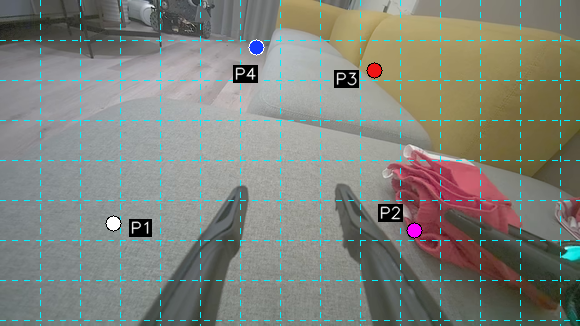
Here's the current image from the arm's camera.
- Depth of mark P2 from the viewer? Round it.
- The camera is 0.23 meters from mark P2.
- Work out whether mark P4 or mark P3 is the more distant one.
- Mark P4, it's more distant.
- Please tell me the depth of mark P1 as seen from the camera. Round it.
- 0.18 meters or so.
